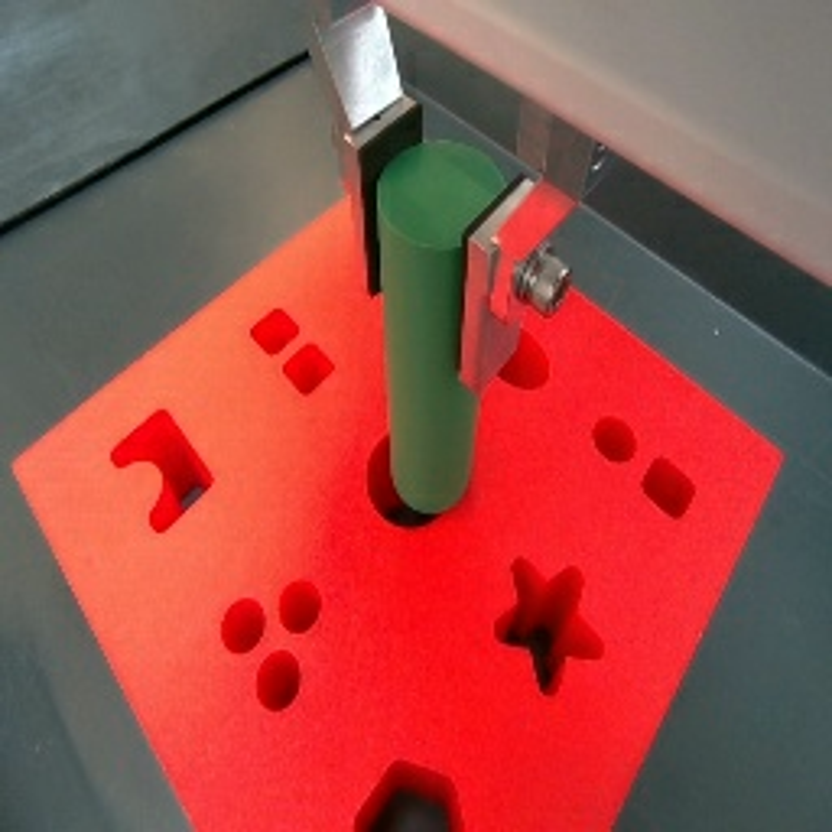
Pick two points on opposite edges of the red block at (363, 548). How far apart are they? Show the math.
Physical size ≈ 24.6 cm
Endpoints: (75, 413), (672, 694)
Size in the image = sqrt((672 - 75)^2 + (694 - 413)^2) = 660 px
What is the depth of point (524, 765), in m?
0.158
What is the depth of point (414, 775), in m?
0.166
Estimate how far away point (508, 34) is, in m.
0.080
